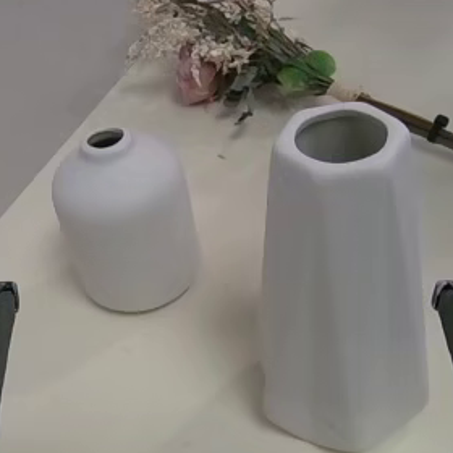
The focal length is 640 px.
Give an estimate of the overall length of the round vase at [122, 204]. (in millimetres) Approx. 89 millimetres
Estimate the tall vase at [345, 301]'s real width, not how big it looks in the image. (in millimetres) Approx. 52 millimetres
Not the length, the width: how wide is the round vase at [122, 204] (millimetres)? Approx. 61 millimetres
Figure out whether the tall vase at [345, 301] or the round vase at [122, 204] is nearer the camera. The tall vase
